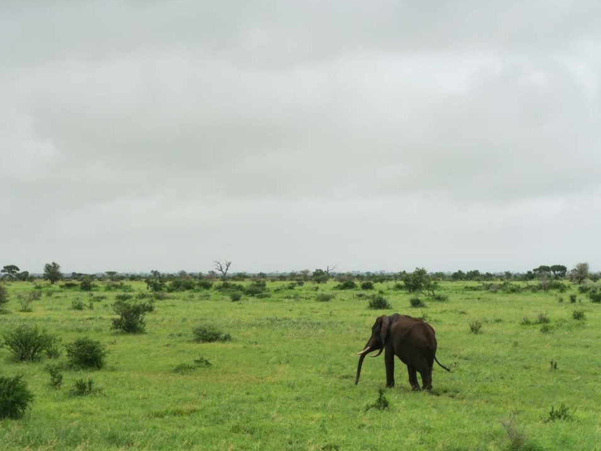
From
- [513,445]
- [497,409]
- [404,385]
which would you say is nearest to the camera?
[513,445]

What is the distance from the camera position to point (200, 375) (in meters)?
17.6

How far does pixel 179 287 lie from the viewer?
66.1m

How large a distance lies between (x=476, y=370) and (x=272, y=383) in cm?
734

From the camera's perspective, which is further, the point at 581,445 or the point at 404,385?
the point at 404,385

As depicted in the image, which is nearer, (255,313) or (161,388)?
(161,388)

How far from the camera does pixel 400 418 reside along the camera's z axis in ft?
40.2

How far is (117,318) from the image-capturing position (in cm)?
2933

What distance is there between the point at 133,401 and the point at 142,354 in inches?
311

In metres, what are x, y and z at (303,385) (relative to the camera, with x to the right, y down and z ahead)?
(0.09, 4.93, 16.04)

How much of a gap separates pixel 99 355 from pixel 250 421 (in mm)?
8671

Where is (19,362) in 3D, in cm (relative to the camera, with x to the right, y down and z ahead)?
(-1048, 513, 1915)

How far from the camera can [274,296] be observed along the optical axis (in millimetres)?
54721

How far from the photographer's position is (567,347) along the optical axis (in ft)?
76.4

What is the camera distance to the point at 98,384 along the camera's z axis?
15858mm

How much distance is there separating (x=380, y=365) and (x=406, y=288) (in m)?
46.4

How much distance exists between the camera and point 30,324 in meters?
30.3

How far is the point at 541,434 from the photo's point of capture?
11.1 m

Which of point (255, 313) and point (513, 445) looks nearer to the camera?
point (513, 445)

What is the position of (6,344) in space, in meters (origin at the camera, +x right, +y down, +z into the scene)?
(-11.45, 4.64, 19.97)

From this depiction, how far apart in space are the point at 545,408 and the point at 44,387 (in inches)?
553

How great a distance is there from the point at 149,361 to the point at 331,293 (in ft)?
127

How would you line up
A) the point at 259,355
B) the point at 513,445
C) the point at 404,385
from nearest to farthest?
the point at 513,445
the point at 404,385
the point at 259,355
